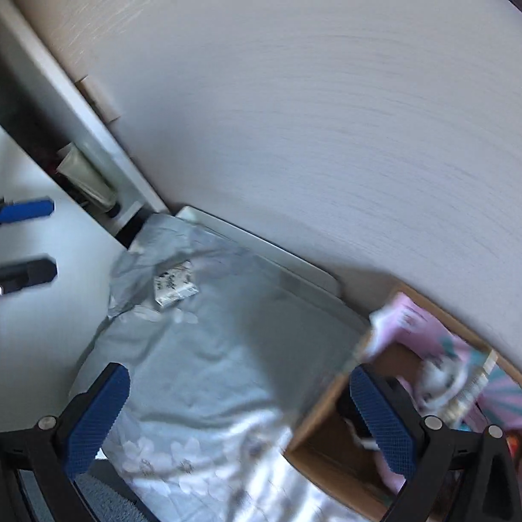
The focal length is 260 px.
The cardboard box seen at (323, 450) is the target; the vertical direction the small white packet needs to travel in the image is down.
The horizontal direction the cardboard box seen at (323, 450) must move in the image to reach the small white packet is left.
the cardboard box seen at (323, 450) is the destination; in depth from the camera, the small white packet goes closer
